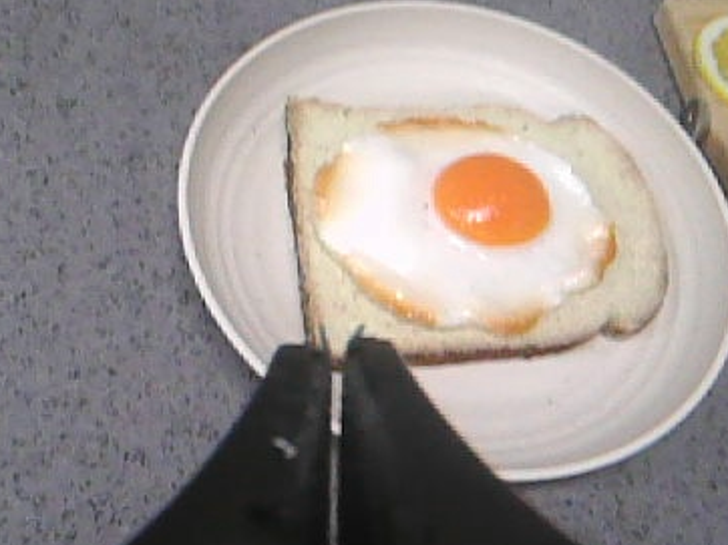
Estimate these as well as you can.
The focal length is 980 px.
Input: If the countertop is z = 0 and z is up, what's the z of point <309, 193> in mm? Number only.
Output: 21
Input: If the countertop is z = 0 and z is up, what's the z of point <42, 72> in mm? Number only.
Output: 0
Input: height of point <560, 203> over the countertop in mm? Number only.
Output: 24
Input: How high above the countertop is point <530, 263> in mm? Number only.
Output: 24
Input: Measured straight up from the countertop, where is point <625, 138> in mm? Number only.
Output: 18
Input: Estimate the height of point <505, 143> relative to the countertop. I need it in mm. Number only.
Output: 26
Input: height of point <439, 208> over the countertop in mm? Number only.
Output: 26
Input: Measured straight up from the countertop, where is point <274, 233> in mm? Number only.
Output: 0
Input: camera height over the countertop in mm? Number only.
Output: 300
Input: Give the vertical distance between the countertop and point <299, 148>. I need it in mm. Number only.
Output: 20
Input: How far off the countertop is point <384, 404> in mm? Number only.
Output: 207
